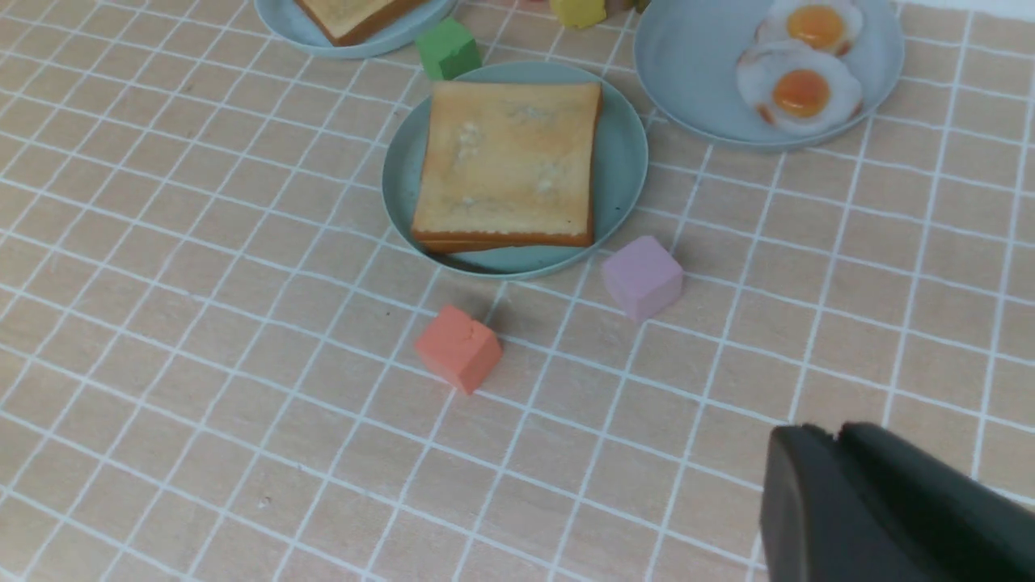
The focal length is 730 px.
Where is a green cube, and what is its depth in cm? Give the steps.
Location: (449, 50)
Endpoints: (420, 61), (473, 38)
Size in pixels = √((473 − 420)² + (61 − 38)²) = 58 px
Real size ≈ 4.4 cm
Distance from the camera = focal length × real size / size in pixels = 730 × 4.4 / 58 = 55.4 cm
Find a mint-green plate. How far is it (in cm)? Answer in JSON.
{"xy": [622, 162], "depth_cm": 51.8}
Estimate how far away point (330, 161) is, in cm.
56.6
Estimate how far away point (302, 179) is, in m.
0.560
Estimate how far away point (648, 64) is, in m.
0.554
